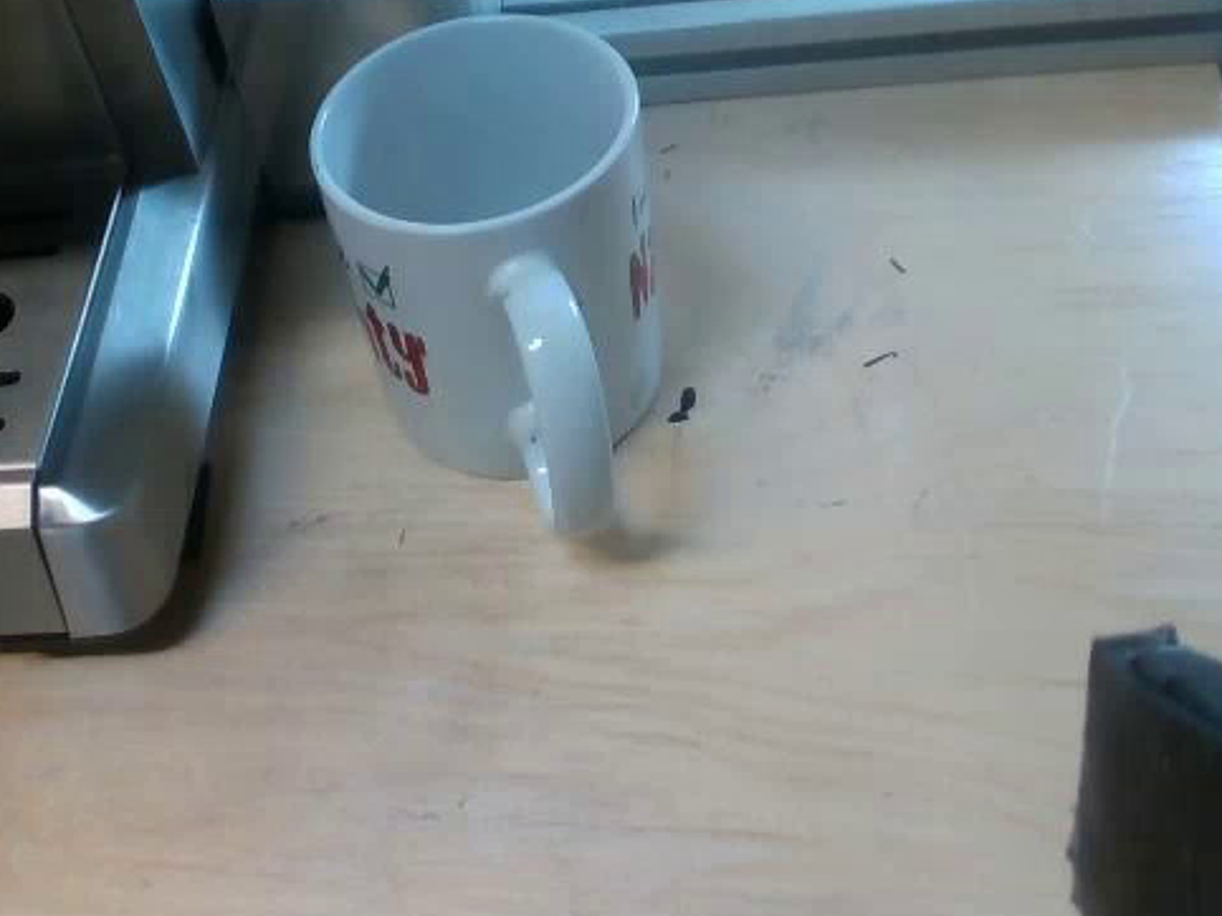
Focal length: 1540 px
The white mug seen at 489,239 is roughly 7.5 centimeters across.
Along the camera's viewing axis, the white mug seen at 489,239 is 35.0 centimeters out.
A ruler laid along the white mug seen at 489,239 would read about 12.2 centimeters.
